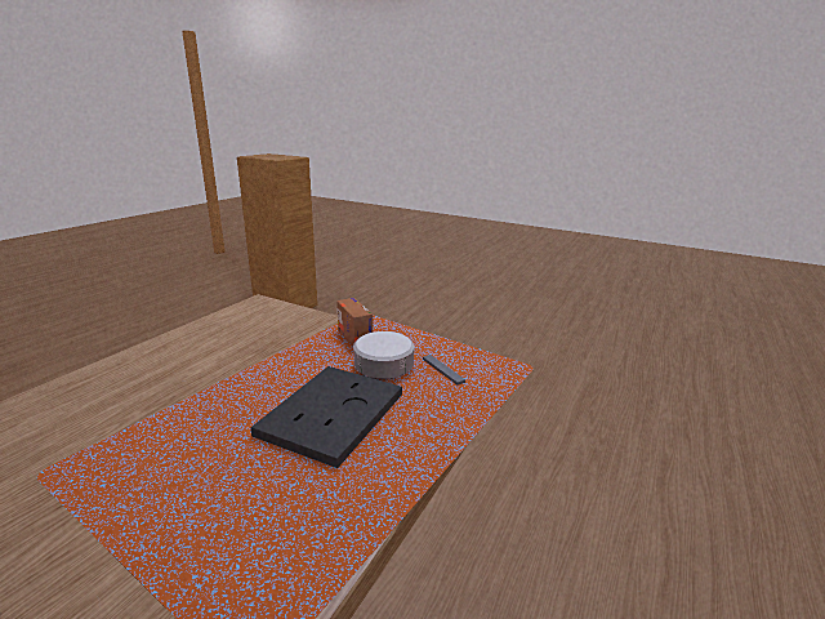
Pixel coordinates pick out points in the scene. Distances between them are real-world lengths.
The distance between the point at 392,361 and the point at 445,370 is 0.079 metres.
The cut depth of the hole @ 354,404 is 0.003 metres.
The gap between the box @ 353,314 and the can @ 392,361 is 0.019 metres.
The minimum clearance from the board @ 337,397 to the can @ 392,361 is 0.013 metres.
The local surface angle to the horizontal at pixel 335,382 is 0 degrees.
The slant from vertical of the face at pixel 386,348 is 90 degrees.
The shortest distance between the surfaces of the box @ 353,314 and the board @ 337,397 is 0.077 metres.
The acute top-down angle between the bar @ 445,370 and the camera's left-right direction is 56 degrees.
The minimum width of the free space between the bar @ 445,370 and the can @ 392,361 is 0.016 metres.
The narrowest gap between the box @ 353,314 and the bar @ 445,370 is 0.086 metres.
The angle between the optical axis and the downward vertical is 67 degrees.
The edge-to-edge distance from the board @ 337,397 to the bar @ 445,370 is 0.075 metres.
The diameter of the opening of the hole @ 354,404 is 0.030 metres.
